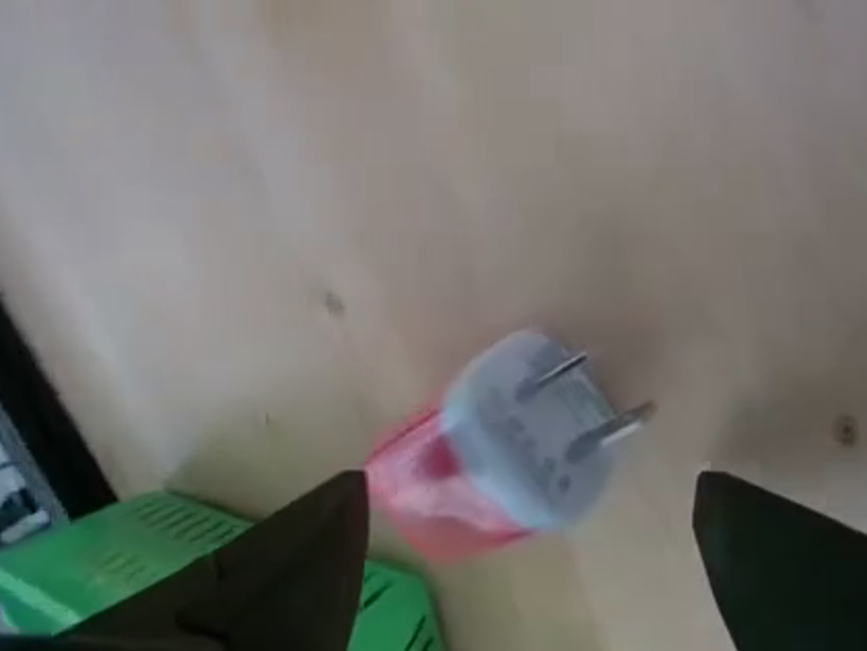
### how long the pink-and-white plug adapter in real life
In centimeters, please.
4.4

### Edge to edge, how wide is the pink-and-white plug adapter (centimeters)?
2.9

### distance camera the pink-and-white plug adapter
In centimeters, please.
10.3

